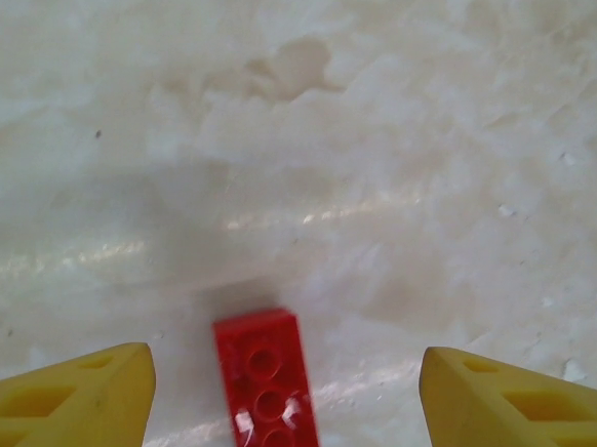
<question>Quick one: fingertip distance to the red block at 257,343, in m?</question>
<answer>0.060</answer>
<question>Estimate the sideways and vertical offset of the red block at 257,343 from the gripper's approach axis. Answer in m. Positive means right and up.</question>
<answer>[-0.011, -0.037]</answer>
